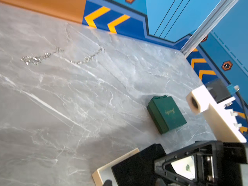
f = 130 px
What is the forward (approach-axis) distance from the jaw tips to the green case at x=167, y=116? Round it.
23 cm.
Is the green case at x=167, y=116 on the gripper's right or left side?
Right.
